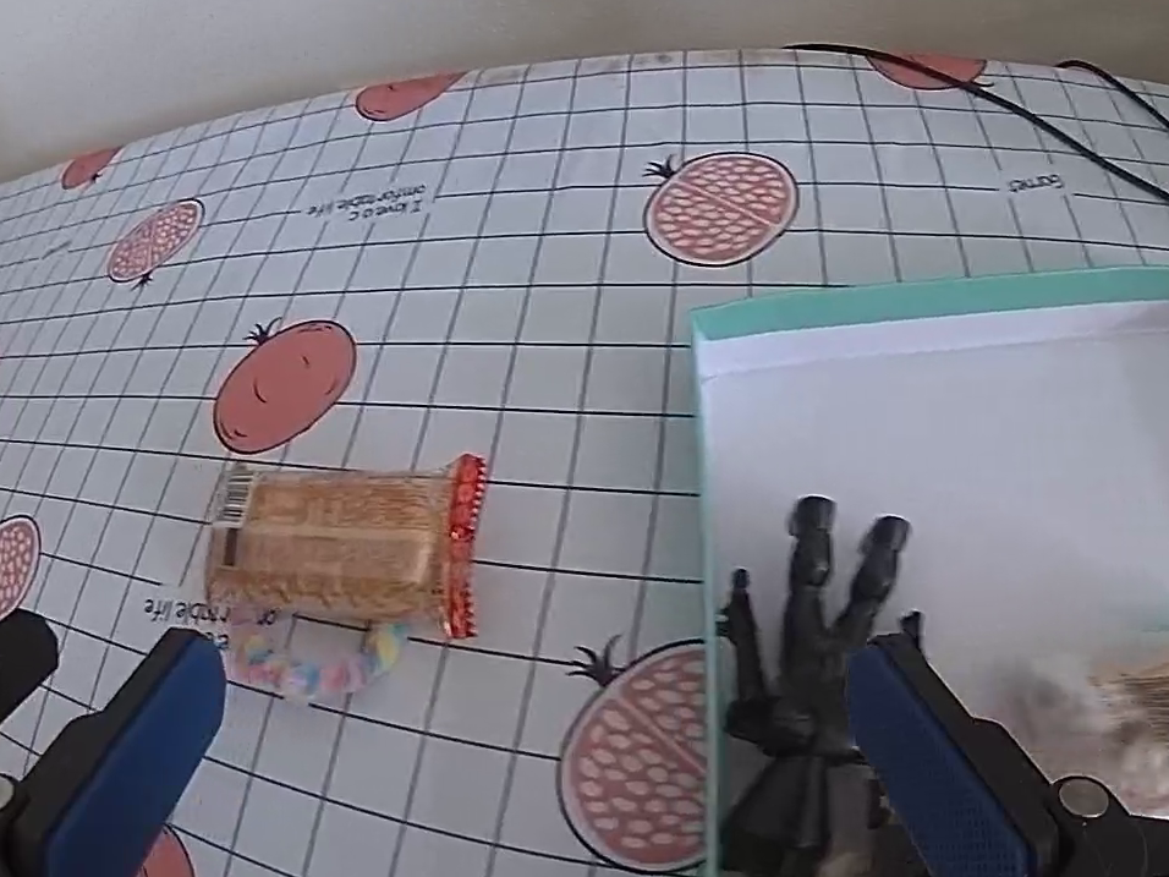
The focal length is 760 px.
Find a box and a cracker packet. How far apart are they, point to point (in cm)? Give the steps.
Box: pixel (1046, 470), depth ≈ 20.1 cm
Cracker packet: pixel (339, 551), depth ≈ 21.8 cm
Difference across the image ≈ 22.3 cm
Depth difference = 21.8 − 20.1 = 1.7 cm
Distance = √(difference across the image² + depth difference²) = √(22.3² + 1.7²) = 22.4 cm
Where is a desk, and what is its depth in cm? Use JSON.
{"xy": [516, 312], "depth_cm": 29.7}
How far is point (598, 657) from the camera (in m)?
0.216
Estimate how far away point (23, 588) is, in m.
0.291
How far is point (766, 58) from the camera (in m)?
0.344
